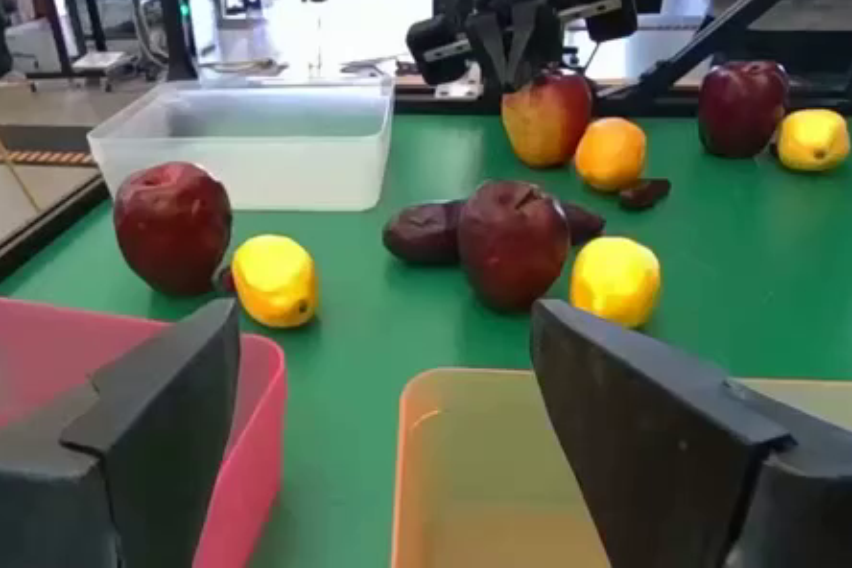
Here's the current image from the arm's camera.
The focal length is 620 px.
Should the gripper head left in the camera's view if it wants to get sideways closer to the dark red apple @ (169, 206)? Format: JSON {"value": "yes"}
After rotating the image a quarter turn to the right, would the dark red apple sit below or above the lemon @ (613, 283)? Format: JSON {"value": "above"}
